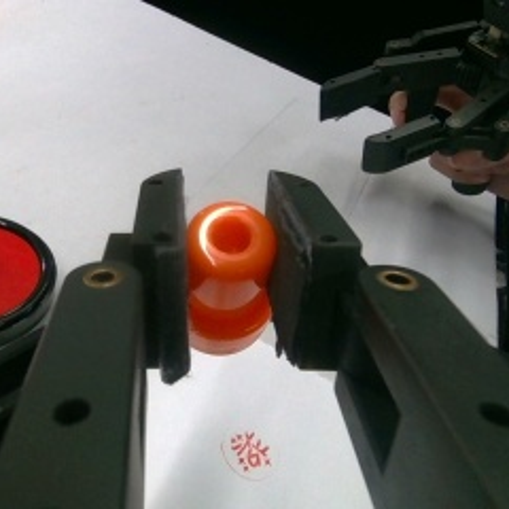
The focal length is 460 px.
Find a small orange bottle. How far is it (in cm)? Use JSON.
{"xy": [232, 242], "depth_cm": 10.0}
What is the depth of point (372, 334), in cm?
7.0
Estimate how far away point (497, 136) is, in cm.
23.8
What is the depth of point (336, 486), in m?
0.18
